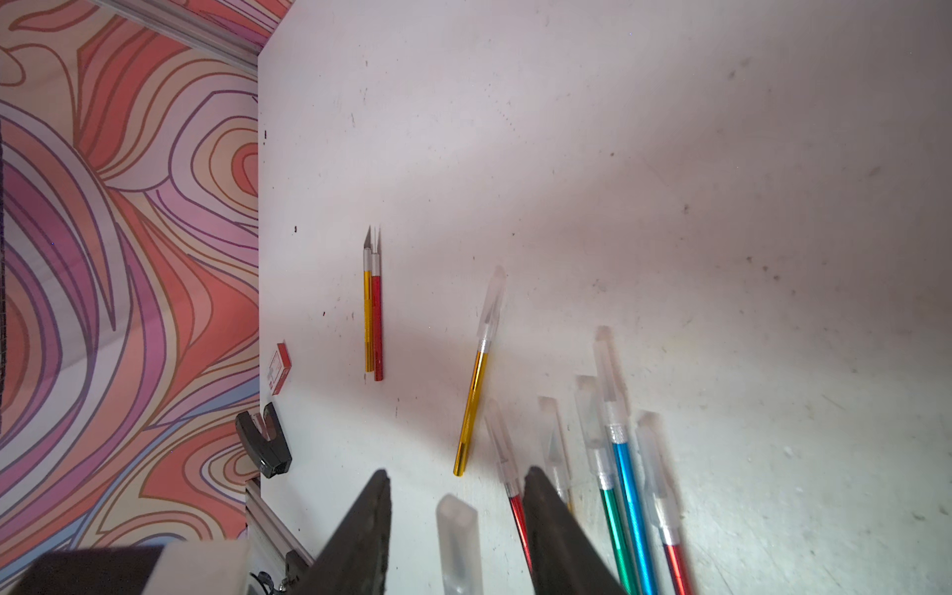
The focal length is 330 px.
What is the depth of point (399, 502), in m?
0.077
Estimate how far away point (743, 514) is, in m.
0.146
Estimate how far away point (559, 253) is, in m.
0.204
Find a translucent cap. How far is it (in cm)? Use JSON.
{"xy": [497, 283], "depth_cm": 23.5}
